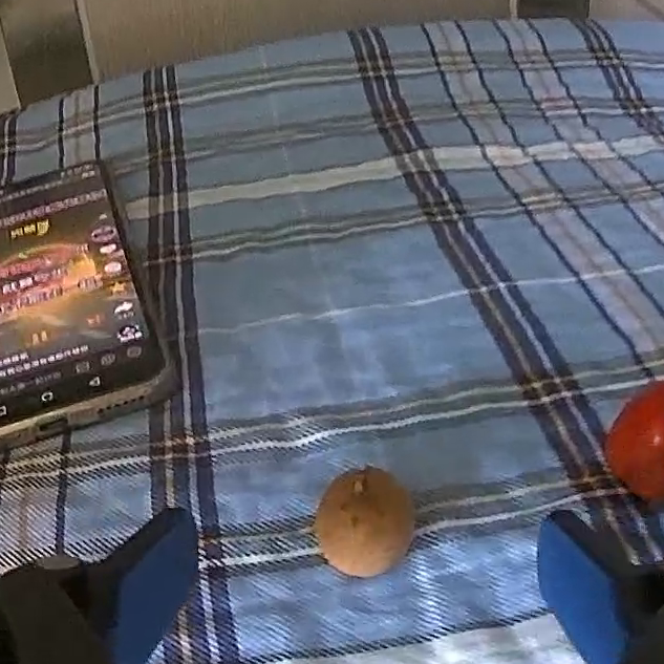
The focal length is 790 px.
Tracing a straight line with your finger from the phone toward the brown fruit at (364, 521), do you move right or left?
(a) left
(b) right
b
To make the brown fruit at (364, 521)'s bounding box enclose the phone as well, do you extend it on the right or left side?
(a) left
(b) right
a
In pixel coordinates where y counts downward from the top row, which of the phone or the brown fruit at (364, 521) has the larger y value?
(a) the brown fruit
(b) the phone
a
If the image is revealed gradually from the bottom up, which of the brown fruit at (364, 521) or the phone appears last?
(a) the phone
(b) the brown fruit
a
